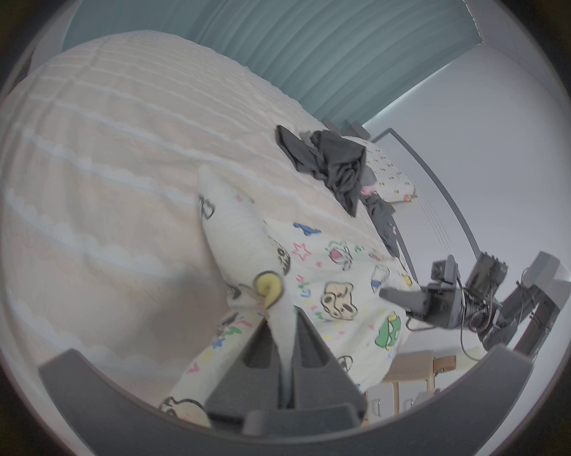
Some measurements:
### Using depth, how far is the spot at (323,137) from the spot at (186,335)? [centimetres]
57

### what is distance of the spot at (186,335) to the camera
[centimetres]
9

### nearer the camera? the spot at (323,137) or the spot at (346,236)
spot at (346,236)

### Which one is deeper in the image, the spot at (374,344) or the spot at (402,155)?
spot at (402,155)

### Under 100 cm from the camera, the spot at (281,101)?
Yes.

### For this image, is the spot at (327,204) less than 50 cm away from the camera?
Yes.

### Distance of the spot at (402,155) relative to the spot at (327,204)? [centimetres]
118

